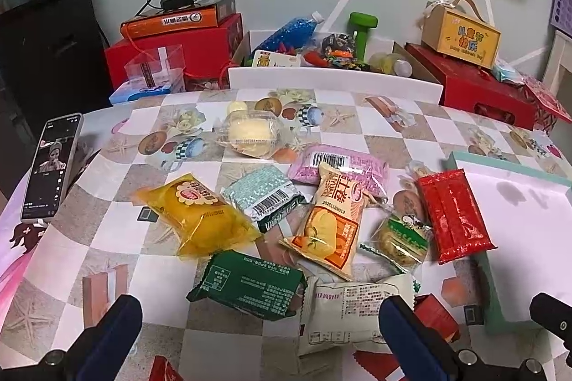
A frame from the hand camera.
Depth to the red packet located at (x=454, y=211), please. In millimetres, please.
231 millimetres

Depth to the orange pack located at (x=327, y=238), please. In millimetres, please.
220 millimetres

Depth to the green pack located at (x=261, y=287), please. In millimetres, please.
201 millimetres

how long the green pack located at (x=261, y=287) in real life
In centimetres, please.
7.0 centimetres

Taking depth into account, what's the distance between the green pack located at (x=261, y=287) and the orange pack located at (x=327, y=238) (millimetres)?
66 millimetres

